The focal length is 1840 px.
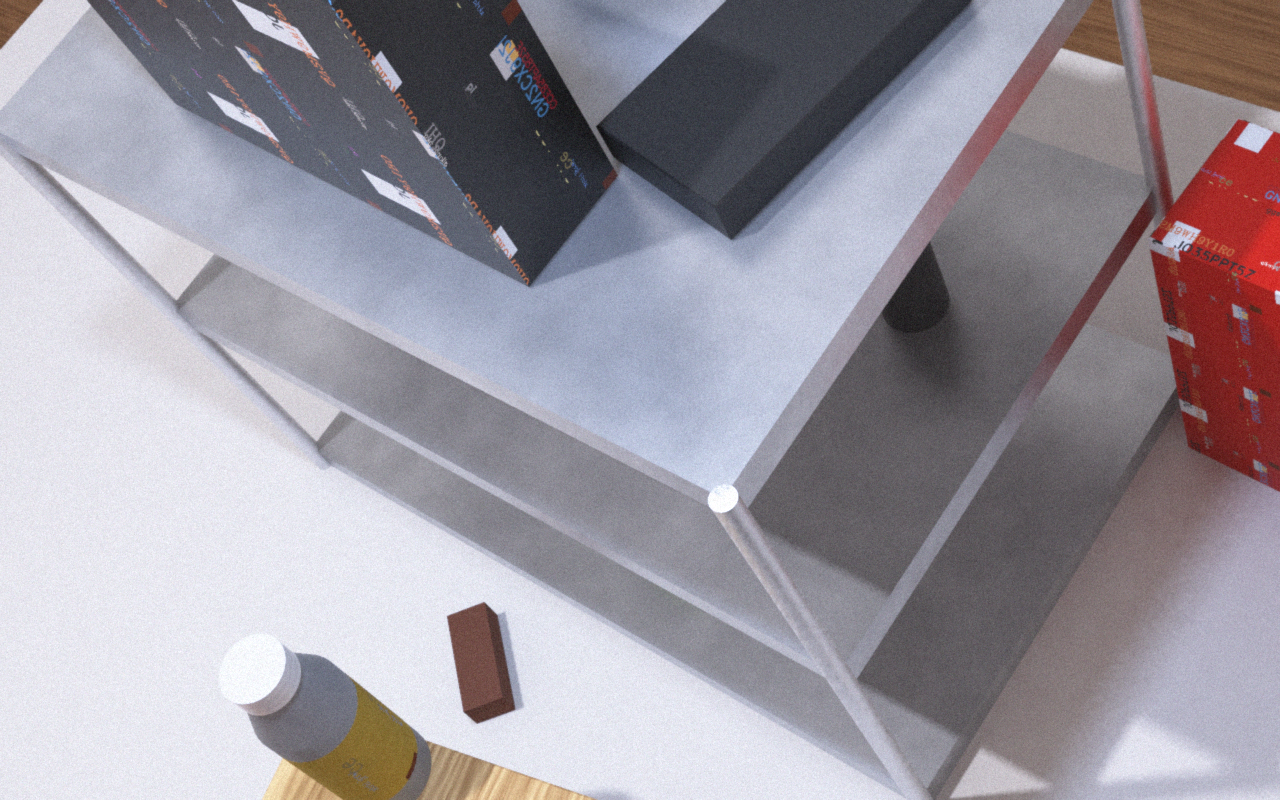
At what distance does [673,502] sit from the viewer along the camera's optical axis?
792 mm

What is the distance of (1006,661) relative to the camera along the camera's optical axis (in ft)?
2.856

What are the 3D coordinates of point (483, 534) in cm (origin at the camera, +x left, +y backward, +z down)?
(8.6, -100.8, 7.4)

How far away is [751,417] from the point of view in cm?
61.4

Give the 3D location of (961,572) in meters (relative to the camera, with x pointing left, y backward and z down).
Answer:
(-0.158, -0.900, 0.085)

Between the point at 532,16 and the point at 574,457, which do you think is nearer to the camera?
the point at 532,16

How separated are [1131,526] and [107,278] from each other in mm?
703

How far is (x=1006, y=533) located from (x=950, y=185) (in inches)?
11.95

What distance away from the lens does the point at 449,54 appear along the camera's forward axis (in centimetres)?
59.5

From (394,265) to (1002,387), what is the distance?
0.844 ft

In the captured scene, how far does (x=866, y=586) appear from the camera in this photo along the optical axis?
0.741m

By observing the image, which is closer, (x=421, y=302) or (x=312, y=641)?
(x=421, y=302)

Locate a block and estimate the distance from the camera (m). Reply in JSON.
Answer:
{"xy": [480, 663], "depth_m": 0.966}

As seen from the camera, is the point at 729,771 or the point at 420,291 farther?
the point at 729,771

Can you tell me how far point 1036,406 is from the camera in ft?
3.059

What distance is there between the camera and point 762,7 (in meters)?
0.678

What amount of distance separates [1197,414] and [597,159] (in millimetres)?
357

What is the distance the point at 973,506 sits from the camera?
916 mm
